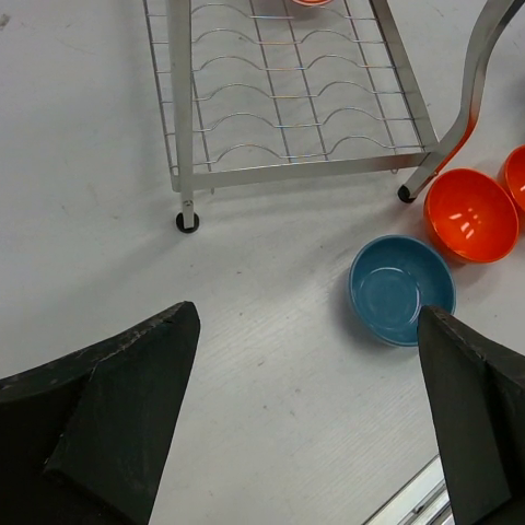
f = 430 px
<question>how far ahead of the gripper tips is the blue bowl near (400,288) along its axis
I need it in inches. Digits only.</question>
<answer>7.9</answer>
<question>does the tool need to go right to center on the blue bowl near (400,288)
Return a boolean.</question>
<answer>True</answer>
